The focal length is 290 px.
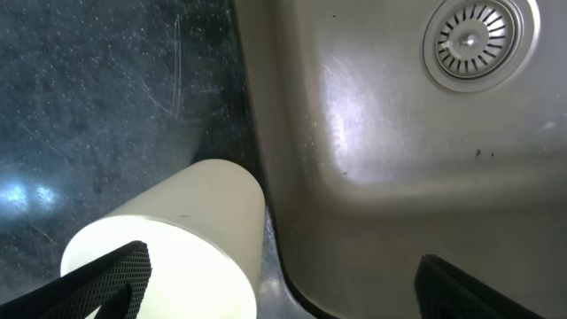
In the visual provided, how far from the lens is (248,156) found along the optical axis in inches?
6.99

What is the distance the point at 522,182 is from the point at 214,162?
0.32 metres

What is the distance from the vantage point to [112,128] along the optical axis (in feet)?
0.58

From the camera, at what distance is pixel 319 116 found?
0.29m

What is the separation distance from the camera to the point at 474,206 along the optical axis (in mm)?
304

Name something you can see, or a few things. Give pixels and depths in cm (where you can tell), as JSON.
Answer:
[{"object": "cream cup", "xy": [177, 258]}, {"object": "steel sink", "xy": [371, 159], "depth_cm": 30.4}]

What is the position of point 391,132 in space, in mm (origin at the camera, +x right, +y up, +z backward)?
(108, 31, -290)

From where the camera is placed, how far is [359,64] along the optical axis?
0.27 metres

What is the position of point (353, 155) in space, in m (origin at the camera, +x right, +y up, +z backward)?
(0.073, 0.008, -0.304)

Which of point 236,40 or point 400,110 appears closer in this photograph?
point 236,40

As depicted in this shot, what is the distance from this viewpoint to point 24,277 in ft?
0.79

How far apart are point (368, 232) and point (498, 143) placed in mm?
156

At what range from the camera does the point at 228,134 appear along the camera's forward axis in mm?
173

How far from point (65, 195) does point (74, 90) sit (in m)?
0.08

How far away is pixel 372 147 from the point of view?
29.8 cm

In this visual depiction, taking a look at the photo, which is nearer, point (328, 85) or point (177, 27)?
point (177, 27)

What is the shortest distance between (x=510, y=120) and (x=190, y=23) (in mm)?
296

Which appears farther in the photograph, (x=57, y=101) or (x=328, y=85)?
(x=328, y=85)
